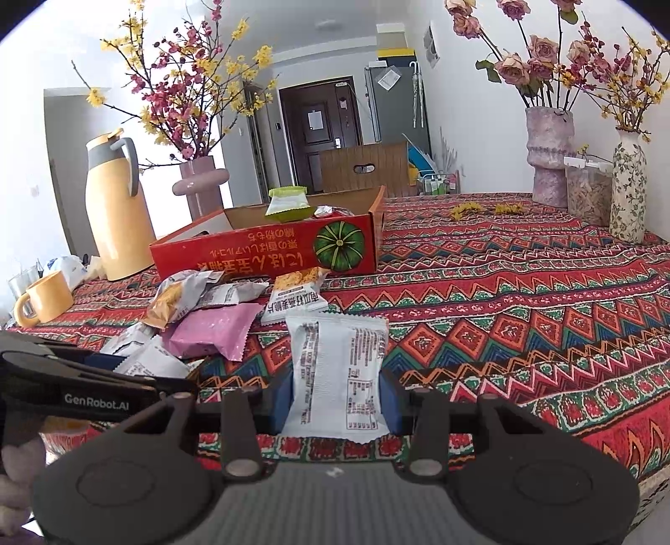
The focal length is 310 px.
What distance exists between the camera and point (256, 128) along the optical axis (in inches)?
135.32

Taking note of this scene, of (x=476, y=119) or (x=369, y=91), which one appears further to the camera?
(x=369, y=91)

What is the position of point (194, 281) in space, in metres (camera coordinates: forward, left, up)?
(0.279, 0.137, 0.020)

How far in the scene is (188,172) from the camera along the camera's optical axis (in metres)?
0.644

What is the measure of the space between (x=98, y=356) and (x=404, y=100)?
328.1 centimetres

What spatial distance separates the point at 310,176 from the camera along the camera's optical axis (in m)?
4.691

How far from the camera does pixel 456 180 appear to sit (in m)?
1.944

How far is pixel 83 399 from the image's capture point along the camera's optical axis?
101 mm

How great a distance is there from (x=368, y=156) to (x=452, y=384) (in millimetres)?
1278

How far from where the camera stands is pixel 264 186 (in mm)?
3623

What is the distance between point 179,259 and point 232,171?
2.879m

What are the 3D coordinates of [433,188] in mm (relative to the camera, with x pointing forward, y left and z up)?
(1900, -645, 760)

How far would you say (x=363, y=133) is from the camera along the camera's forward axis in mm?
4292

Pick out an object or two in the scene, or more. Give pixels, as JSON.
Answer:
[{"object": "yellow mug", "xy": [44, 298]}]

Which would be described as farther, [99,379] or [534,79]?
[534,79]

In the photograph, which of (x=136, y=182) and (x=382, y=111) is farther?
(x=382, y=111)

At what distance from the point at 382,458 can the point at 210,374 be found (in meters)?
0.149

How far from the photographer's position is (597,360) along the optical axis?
159 mm
